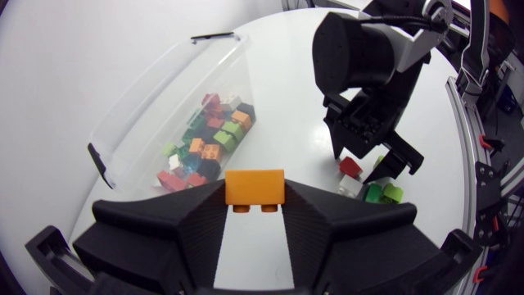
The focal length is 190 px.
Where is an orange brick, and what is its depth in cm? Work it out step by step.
Pixel: (255, 184)
Opposite edges: (254, 169), (254, 205)
Apparent size = 205 - 169 = 36 px
Actual size ≈ 1.9 cm
Distance from the camera = focal length · actual size / apparent size = 190 · 1.9 / 36 = 10.0 cm
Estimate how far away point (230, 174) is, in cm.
9.5
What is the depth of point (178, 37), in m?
0.587
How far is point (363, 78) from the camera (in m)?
0.121
